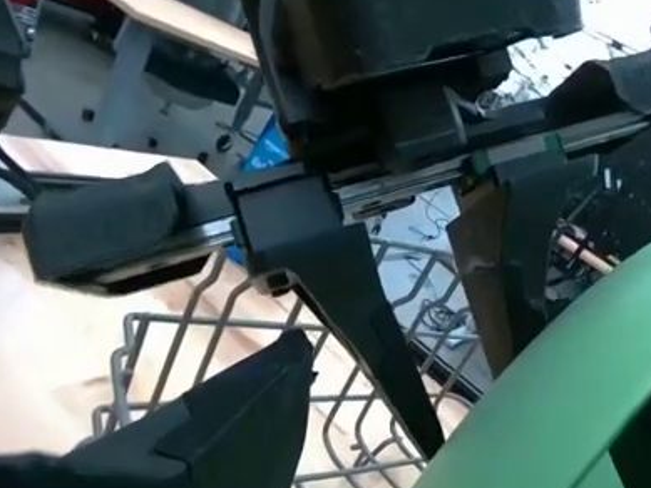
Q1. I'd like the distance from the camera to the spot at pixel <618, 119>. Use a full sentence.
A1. The camera is separated from the spot at pixel <618, 119> by 14.4 cm.

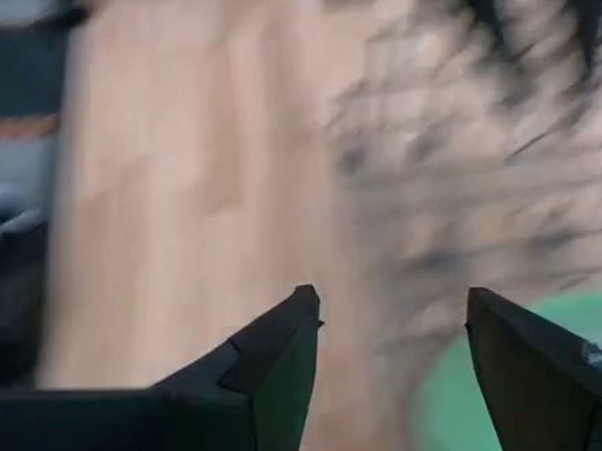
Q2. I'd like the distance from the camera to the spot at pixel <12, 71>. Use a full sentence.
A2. The camera is separated from the spot at pixel <12, 71> by 54.3 cm.

